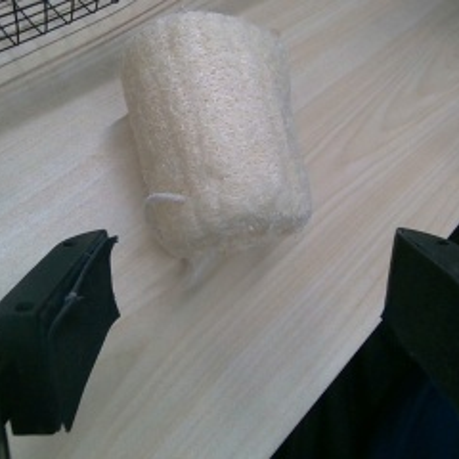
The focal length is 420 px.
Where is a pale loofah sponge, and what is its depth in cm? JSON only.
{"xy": [205, 69], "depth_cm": 13.5}
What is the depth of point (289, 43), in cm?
23.3
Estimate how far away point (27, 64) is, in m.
0.182
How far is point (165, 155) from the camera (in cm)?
14.2
